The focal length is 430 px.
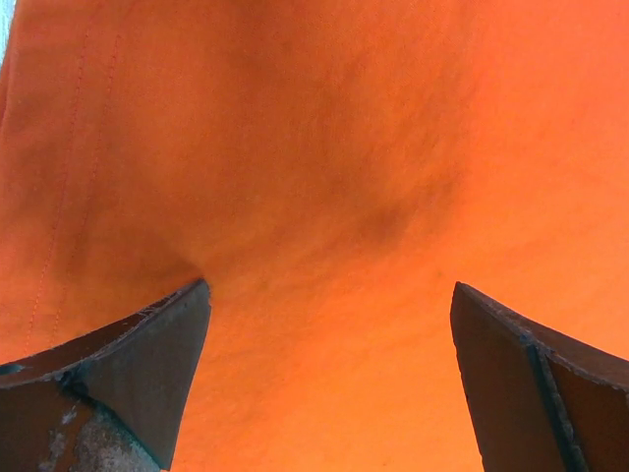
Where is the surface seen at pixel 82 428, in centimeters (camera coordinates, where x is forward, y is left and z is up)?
(7.4, 4.0, -3.3)

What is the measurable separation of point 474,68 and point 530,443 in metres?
0.12

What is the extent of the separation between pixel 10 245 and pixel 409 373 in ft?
0.60

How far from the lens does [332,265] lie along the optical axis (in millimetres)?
167

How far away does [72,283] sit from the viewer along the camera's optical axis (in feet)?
0.44

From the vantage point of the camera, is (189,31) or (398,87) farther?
(398,87)

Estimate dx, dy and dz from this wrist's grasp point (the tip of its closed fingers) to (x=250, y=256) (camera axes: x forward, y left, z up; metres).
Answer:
(0.004, 0.027, 0.012)

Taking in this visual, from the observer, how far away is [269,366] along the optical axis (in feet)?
0.60

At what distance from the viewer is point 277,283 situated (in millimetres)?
163

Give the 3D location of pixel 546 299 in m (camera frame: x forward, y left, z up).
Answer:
(0.231, -0.130, -0.035)

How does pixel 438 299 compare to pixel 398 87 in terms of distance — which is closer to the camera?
pixel 398 87

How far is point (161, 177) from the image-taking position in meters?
0.13

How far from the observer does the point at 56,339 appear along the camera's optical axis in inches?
5.50

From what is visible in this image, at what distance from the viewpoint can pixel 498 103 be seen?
160 millimetres

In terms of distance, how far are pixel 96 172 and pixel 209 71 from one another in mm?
43

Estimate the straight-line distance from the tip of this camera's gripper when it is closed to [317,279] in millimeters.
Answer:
19

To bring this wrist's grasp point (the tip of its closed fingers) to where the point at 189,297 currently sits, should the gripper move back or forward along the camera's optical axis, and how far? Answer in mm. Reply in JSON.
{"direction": "back", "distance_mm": 19}

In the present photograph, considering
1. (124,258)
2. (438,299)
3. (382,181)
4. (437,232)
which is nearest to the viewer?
(124,258)

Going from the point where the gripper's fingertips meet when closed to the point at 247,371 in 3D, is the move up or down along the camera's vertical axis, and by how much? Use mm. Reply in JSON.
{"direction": "down", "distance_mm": 38}

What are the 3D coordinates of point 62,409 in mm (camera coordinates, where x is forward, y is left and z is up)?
(69, 40, -28)

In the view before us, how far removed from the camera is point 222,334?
0.17 metres

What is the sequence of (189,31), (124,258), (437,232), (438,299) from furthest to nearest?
(438,299), (437,232), (124,258), (189,31)

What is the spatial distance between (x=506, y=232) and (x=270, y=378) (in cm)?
12.6

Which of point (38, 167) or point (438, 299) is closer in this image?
point (38, 167)

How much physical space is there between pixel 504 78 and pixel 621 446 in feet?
0.44

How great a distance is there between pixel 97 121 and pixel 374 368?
0.530ft

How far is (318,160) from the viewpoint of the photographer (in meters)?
0.14
